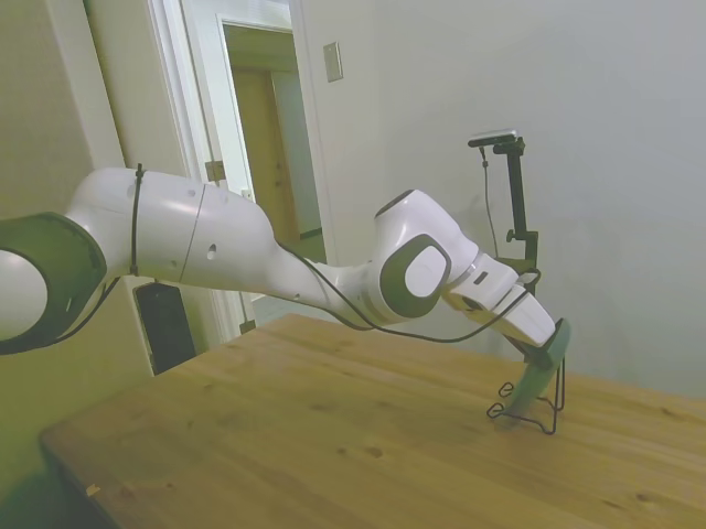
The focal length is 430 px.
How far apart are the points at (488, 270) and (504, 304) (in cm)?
5.1
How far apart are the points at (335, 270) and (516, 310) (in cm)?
24.7
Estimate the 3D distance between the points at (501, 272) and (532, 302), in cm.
5.1
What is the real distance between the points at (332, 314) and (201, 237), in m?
0.26
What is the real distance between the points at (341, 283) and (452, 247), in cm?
16.0
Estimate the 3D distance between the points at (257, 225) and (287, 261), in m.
0.13
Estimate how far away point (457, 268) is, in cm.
57.4
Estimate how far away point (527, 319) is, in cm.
53.6
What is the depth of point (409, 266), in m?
0.51
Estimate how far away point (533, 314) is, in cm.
53.7
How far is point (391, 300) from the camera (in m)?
0.51
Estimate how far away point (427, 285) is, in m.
0.52
